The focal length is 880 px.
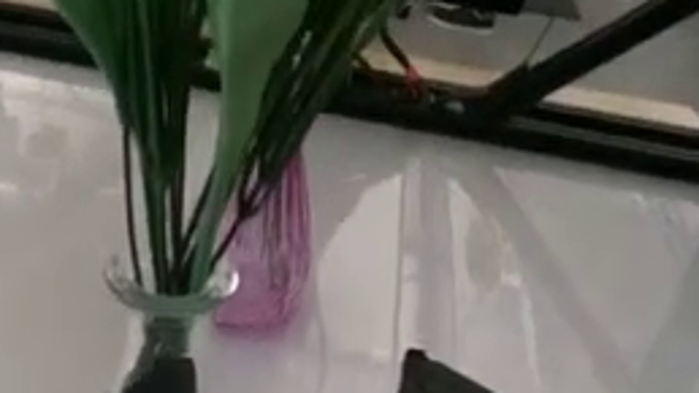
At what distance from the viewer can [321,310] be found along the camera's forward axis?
496mm

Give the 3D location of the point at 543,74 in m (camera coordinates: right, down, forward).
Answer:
(0.155, -0.099, 0.756)

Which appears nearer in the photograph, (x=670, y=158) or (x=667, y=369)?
(x=667, y=369)

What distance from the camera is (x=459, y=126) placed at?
75.1 centimetres

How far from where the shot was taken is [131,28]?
17.6cm

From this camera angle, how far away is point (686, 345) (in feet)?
1.790

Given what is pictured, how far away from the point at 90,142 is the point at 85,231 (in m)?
0.122

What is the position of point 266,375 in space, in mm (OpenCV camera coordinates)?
(-42, 90, 438)

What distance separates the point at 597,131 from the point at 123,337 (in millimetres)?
479

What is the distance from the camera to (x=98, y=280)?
47.5 centimetres

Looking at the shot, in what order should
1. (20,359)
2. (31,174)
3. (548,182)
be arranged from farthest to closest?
(548,182)
(31,174)
(20,359)

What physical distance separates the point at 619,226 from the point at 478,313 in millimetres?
185

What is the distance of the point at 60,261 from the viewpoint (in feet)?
1.583

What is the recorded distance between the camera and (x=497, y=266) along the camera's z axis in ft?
1.902

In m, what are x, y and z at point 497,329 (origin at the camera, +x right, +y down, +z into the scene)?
(0.082, 0.077, 0.518)

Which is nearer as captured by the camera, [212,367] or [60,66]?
[212,367]

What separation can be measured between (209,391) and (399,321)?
0.131 m

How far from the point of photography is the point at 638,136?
2.604 feet

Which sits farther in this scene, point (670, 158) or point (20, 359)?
point (670, 158)

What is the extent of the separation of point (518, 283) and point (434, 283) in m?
0.057

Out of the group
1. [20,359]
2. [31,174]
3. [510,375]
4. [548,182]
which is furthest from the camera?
[548,182]

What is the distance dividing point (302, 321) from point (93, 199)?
0.547 feet

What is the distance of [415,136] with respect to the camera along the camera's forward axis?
73.2 centimetres
